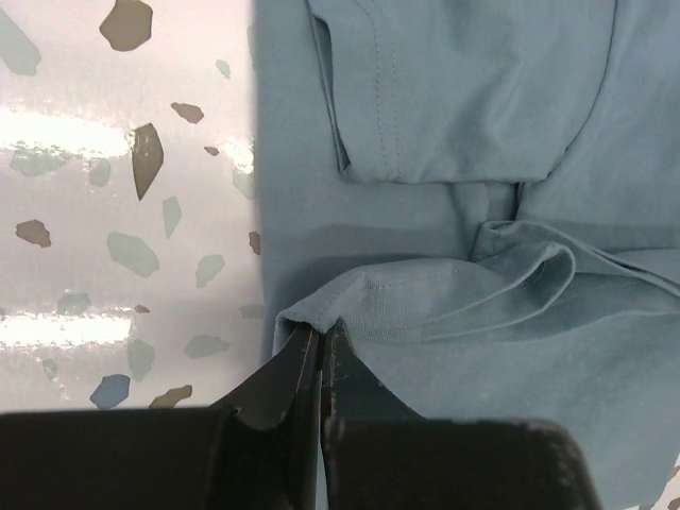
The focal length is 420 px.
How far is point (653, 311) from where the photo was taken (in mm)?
203

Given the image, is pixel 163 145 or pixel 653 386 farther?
pixel 653 386

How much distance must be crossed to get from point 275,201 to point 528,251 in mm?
109

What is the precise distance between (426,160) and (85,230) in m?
0.132

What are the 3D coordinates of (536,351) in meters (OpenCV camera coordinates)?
(0.094, 0.046, 0.204)

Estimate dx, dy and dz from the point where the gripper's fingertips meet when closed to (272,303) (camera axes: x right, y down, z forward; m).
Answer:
(-0.023, -0.006, 0.026)

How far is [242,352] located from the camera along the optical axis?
17.5cm

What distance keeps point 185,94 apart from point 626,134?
211 mm

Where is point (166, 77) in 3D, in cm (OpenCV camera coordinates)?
(-6.5, -6.5, 14.8)

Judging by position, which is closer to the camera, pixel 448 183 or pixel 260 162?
pixel 260 162

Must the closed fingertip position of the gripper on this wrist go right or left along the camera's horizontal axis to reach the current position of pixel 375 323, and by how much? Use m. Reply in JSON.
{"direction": "right", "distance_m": 0.019}

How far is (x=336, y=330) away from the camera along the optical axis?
127 mm

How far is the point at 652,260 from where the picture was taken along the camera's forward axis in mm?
208

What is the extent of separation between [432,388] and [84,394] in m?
0.146

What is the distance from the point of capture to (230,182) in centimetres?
16.1

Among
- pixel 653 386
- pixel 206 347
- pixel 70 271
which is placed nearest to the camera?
pixel 70 271

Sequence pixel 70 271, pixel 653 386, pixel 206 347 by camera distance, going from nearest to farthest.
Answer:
pixel 70 271, pixel 206 347, pixel 653 386

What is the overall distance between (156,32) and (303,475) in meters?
0.151

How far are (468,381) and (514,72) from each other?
0.141 meters

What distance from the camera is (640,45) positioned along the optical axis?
202 mm

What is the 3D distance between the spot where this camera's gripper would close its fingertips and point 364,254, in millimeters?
44

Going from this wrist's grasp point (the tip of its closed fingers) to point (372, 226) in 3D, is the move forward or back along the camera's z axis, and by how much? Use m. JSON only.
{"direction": "forward", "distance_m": 0.031}

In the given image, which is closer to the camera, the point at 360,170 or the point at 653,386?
the point at 360,170

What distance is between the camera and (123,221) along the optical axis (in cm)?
15.2

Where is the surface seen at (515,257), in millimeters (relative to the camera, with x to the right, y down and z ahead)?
(73, 0, 179)

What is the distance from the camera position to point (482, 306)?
18.5 cm

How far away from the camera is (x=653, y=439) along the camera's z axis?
247mm
